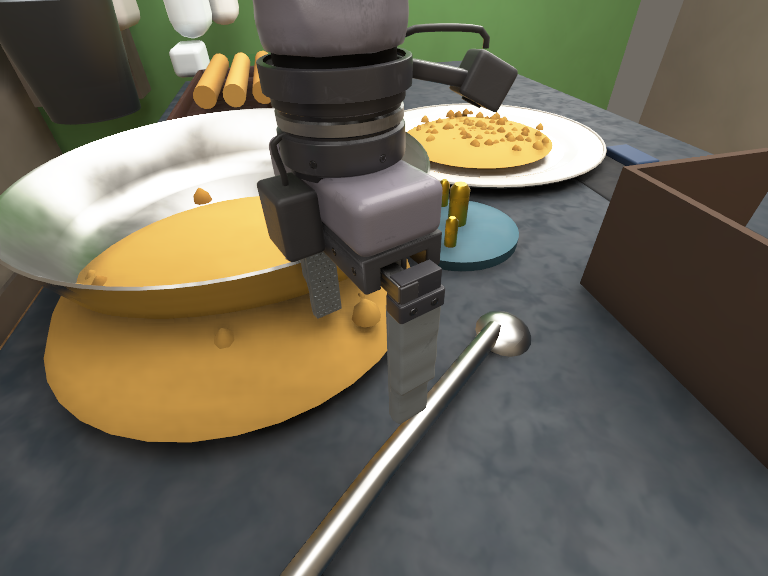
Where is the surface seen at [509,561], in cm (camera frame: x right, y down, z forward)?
(8.2, 17.8, 25.6)

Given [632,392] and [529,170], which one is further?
[529,170]

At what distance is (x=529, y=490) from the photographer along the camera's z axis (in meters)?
0.290

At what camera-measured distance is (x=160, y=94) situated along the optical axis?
202.5cm

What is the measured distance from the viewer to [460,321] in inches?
16.89

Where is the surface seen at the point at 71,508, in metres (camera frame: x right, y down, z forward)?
(-0.229, 0.161, 0.288)

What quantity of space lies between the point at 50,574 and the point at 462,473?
0.285 metres

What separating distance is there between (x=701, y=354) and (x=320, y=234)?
0.341 metres

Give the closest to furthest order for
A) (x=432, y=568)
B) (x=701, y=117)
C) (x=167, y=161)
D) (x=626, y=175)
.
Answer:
(x=432, y=568) → (x=626, y=175) → (x=167, y=161) → (x=701, y=117)

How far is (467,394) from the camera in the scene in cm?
35.6

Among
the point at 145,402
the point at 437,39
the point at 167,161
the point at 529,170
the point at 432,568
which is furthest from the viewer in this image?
the point at 437,39

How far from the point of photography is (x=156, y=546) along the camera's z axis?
0.268 metres

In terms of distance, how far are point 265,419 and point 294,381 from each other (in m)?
0.037

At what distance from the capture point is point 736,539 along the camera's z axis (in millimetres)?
263

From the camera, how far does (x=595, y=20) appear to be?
2300mm

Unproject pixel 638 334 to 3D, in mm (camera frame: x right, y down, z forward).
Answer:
(258, 47, 399)

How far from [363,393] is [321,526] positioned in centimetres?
12.3

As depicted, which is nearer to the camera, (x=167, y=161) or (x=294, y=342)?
(x=294, y=342)

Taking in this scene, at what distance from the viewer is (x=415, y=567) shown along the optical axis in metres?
0.255

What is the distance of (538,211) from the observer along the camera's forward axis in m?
0.613

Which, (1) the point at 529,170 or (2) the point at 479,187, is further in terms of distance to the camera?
(1) the point at 529,170

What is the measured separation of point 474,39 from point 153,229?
91.81 inches

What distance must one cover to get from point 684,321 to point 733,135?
2.832 m
